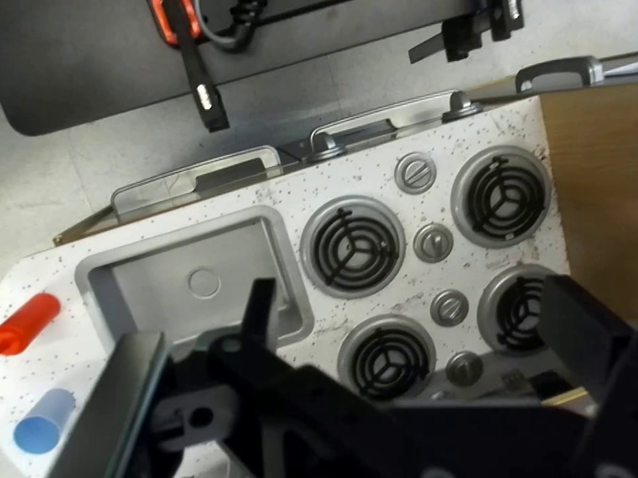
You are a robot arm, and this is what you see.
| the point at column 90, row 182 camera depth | 108 centimeters |
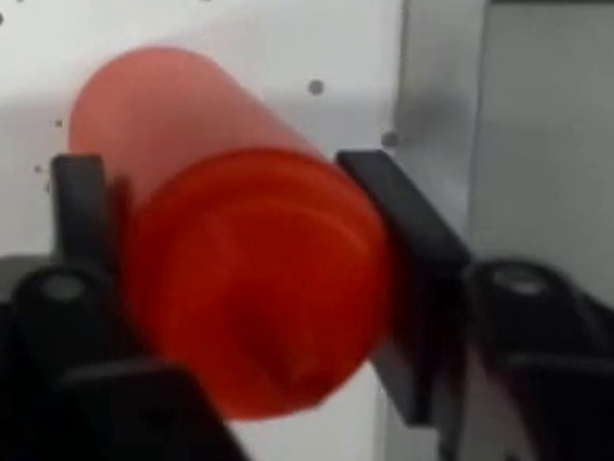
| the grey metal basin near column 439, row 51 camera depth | 23 centimeters |
